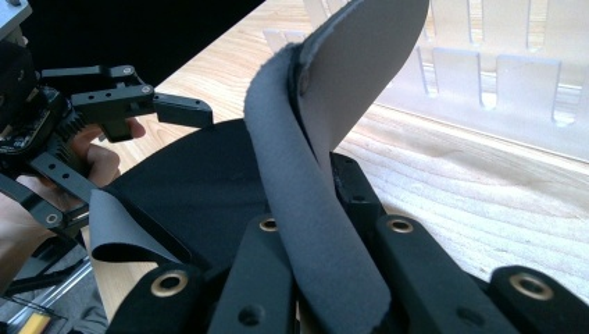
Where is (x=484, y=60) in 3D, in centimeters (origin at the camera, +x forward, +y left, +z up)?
(18.1, -11.5, 6.4)

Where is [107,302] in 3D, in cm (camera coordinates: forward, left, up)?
(25.6, 15.9, -11.6)

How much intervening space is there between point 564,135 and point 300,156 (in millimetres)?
194

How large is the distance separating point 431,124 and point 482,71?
6.2 cm

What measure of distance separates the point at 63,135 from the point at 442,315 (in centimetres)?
23.2

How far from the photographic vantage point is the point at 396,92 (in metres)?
0.25

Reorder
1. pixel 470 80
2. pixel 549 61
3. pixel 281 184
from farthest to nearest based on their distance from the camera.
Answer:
1. pixel 470 80
2. pixel 549 61
3. pixel 281 184

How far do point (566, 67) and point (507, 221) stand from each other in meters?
0.09

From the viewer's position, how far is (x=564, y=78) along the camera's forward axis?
0.510 ft

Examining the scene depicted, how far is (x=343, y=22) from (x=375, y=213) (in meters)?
0.05

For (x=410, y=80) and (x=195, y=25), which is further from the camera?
(x=195, y=25)

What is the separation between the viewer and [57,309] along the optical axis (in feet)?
3.93

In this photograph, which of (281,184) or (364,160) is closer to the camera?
(281,184)

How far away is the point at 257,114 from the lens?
0.07 metres

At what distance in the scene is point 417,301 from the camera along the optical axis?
0.05 metres

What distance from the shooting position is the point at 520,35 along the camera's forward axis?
0.720 feet

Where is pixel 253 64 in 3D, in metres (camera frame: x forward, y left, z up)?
(0.435, 0.058, 0.147)

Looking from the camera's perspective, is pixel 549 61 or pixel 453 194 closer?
pixel 549 61

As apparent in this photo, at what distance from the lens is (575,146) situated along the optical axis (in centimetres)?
17.9

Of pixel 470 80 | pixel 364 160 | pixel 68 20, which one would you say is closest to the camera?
pixel 470 80

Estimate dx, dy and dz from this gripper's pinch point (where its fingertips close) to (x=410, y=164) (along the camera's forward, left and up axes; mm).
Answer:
(114, -79, 8)

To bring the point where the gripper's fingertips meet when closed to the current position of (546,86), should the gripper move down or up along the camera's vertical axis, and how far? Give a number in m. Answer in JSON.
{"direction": "up", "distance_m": 0.050}

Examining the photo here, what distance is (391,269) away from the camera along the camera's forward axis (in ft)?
0.22

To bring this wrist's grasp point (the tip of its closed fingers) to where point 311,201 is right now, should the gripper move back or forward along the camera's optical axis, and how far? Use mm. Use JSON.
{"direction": "back", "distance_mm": 49}

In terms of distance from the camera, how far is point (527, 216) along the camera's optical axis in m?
0.17

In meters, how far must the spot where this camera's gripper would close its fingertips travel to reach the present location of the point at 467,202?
0.13

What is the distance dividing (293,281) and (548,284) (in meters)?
0.05
